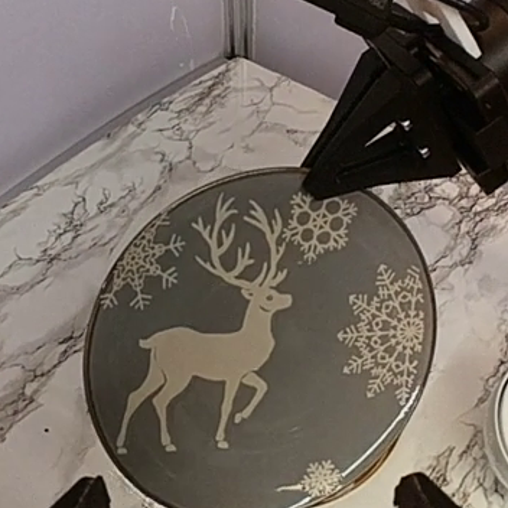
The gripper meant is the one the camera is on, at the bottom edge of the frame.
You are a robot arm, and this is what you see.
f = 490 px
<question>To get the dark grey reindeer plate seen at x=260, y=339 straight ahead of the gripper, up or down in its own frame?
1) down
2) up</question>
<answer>1</answer>
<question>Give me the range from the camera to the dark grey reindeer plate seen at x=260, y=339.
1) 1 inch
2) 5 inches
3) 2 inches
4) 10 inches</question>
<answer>4</answer>
